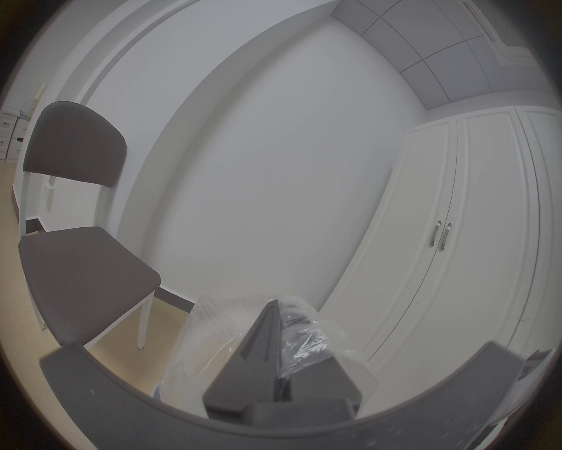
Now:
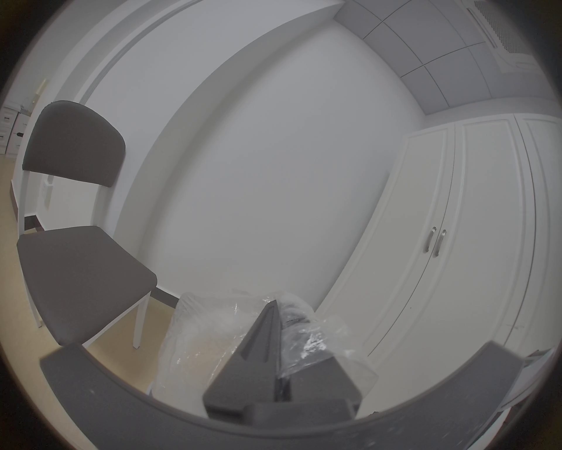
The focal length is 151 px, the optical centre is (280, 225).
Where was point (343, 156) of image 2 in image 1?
[345, 152]
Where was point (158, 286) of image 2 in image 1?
[161, 285]
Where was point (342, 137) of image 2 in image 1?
[344, 133]
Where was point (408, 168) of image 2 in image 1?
[411, 162]
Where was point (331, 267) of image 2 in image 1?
[335, 265]
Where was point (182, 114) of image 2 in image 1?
[183, 113]
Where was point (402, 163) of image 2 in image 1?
[404, 158]
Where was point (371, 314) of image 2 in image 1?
[377, 310]
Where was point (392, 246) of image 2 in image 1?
[397, 242]
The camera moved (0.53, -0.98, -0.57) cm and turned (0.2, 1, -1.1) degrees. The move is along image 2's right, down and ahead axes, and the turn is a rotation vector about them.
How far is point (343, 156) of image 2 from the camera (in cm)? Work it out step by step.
Same point in image 1: (345, 152)
Lens distortion: too large to triangulate
Depth ≈ 90.5 cm
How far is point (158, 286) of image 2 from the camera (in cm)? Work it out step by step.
Same point in image 1: (161, 285)
Lens distortion: too large to triangulate
Depth ≈ 71.4 cm
